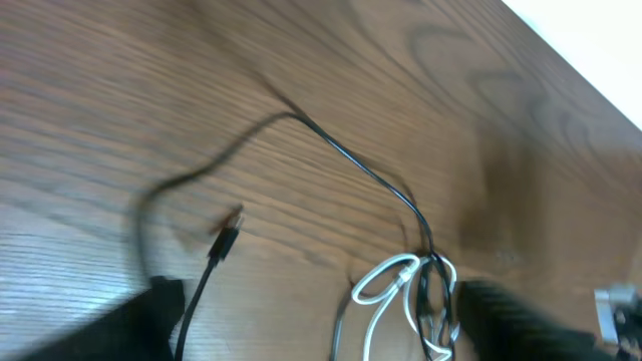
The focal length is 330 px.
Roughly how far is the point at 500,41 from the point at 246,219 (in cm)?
37.7

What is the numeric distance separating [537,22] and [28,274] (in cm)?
58.5

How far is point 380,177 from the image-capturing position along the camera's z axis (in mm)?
343

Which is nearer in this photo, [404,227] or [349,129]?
[349,129]

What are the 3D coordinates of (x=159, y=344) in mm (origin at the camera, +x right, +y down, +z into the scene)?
(-42, 42, 83)

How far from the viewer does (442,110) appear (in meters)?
0.373

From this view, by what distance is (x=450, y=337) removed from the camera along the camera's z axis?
0.446 m

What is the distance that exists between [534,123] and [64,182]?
54.6cm

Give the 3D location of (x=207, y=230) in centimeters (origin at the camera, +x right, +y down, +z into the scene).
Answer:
(-9.4, 4.0, 26.2)

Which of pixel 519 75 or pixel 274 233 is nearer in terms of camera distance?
pixel 274 233

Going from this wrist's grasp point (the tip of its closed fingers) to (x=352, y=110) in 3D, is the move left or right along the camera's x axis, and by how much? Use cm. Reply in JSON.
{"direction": "right", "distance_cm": 2.9}

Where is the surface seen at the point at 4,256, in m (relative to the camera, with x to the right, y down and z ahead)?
(-0.200, 0.047, 0.203)

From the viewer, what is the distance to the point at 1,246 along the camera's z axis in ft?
0.660

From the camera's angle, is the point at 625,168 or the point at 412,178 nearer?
the point at 412,178

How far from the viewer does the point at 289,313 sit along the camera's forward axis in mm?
312

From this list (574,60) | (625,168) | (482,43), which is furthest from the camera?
(625,168)

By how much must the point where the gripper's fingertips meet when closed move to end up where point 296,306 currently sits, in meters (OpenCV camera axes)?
(-0.025, 0.087, 0.219)

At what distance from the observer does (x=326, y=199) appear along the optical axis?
313 millimetres

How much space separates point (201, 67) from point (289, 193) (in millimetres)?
124

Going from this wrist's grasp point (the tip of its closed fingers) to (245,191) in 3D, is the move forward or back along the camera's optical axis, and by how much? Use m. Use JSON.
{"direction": "forward", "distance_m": 0.178}

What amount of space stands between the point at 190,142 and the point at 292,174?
9.0 cm

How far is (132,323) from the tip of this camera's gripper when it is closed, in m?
0.048

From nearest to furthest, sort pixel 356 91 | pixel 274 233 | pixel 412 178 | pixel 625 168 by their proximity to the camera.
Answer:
1. pixel 274 233
2. pixel 356 91
3. pixel 412 178
4. pixel 625 168

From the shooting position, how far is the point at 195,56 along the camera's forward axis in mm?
239

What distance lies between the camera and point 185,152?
245 mm

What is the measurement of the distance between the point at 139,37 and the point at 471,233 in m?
0.423

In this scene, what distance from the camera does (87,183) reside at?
0.716ft
